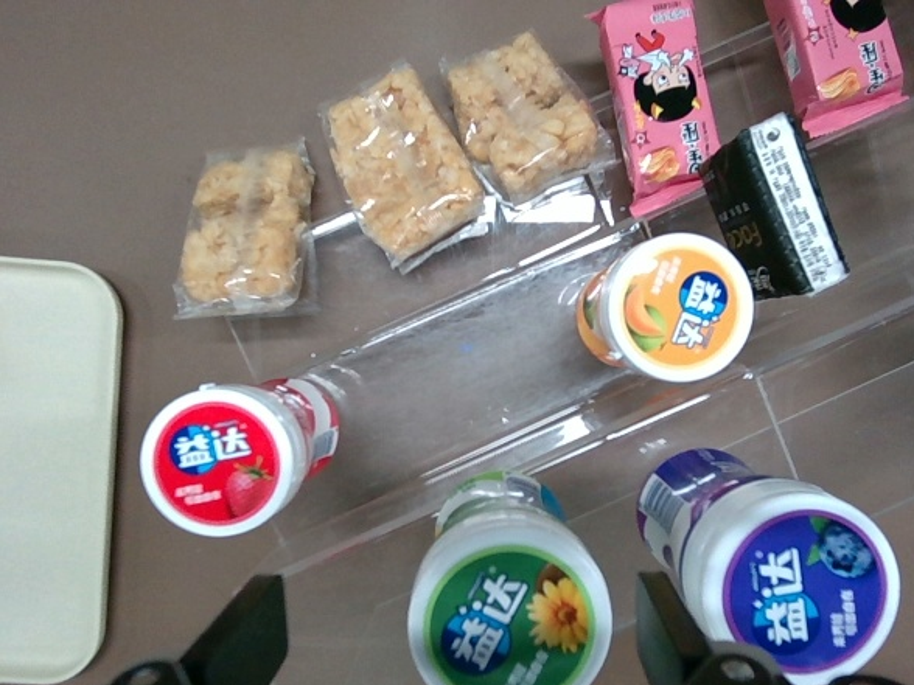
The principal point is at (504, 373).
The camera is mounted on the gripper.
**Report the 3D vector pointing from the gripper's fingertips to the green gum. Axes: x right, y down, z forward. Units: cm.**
(1.2, 1.2, 0.3)

